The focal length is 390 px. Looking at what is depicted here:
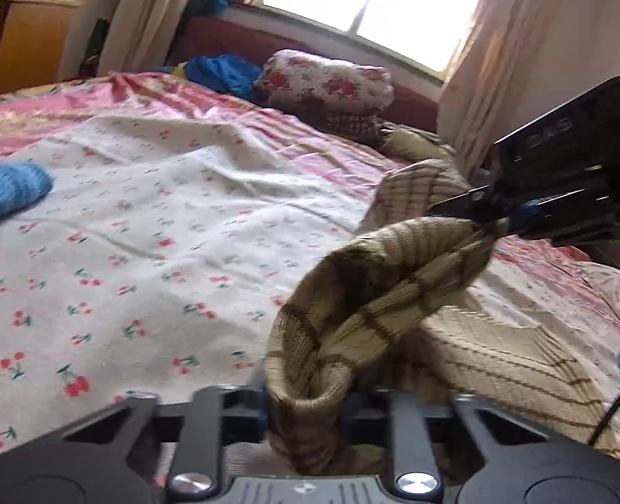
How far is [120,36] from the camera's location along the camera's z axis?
172.0cm

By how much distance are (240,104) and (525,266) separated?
0.866m

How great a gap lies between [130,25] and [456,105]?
191.6cm

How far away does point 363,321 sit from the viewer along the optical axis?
0.147 m

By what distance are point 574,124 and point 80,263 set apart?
277mm

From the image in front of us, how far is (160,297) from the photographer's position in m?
0.214

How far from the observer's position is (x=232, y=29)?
192.3cm

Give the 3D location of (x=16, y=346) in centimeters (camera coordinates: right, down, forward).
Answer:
(-14.6, 4.4, 14.6)

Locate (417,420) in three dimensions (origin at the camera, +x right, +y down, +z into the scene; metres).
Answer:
(0.026, 0.039, 0.081)

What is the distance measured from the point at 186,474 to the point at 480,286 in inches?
20.59

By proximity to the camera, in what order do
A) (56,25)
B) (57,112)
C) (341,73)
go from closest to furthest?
(57,112) → (56,25) → (341,73)

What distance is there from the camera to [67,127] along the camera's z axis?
0.437m

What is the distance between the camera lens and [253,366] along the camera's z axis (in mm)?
205

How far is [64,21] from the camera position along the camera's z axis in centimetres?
96.4

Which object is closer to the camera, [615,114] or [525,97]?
[615,114]

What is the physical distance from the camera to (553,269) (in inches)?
34.43

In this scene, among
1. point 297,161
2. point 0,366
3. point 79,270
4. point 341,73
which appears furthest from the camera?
point 341,73

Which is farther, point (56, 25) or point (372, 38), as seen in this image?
point (372, 38)

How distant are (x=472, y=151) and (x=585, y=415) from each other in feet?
6.879

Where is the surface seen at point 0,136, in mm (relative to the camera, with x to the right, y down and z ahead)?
(-379, -153, 345)

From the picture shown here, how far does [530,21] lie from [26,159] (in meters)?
2.615

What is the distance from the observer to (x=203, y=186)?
1.299ft

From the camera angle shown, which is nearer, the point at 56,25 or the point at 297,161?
the point at 297,161
